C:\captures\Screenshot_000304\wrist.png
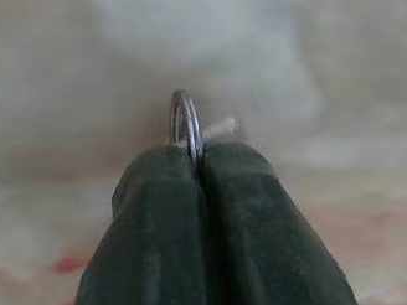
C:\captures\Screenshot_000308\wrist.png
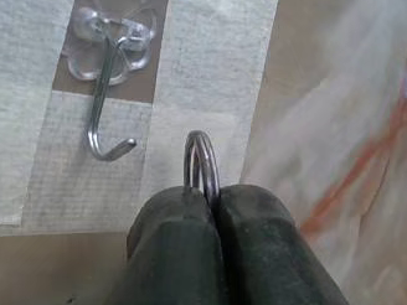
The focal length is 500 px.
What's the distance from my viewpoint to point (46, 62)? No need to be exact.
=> 100 millimeters.
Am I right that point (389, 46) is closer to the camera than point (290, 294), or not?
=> No.
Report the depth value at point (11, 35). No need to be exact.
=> 94 millimeters.
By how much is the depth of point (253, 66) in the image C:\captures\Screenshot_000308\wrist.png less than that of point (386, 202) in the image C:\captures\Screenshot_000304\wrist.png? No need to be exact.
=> 34 millimeters.
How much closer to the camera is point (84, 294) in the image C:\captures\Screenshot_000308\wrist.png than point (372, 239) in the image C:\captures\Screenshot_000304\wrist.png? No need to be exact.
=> 56 millimeters.
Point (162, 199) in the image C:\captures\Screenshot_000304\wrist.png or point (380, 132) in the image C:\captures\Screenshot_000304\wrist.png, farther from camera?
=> Point (380, 132) in the image C:\captures\Screenshot_000304\wrist.png.
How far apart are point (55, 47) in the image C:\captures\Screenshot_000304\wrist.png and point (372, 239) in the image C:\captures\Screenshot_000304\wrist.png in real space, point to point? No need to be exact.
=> 131 millimeters.
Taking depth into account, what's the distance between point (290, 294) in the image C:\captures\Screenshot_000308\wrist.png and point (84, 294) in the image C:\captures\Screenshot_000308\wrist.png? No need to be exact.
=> 76 millimeters.
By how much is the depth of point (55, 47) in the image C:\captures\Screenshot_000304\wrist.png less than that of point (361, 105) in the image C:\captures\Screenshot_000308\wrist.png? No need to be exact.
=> 71 millimeters.
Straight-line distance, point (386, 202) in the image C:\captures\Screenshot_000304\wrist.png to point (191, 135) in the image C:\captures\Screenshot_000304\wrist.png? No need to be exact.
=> 87 millimeters.
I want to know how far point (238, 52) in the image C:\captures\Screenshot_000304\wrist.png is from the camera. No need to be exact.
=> 114 millimeters.
